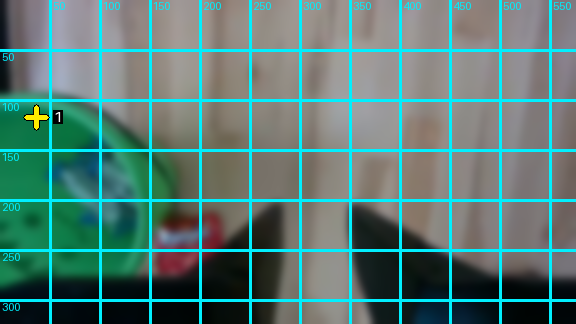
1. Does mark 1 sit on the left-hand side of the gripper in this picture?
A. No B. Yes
B
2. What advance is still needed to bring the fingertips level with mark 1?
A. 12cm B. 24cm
A
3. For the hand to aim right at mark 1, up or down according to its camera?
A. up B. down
A
